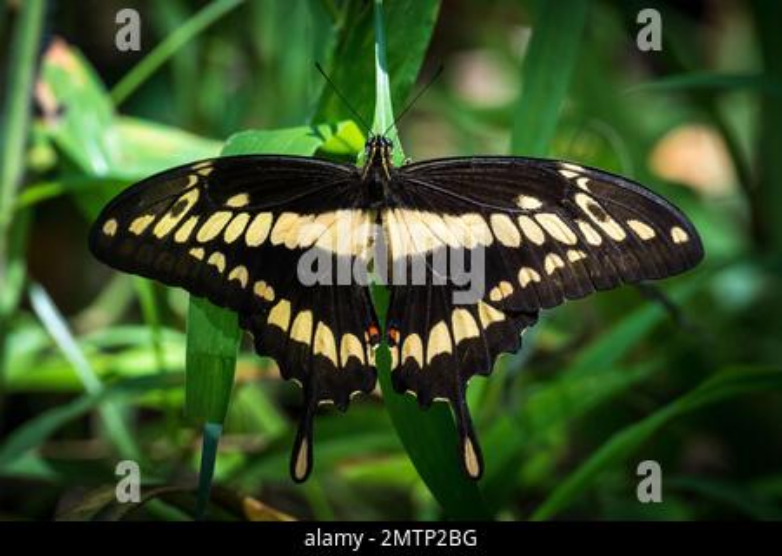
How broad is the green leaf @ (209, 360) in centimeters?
0.8 centimetres

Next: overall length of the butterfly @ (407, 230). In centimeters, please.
11.2 centimetres

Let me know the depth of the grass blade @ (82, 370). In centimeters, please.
36.3 centimetres

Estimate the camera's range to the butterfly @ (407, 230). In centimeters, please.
31.2 centimetres

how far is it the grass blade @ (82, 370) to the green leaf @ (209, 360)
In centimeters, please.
8.4 centimetres

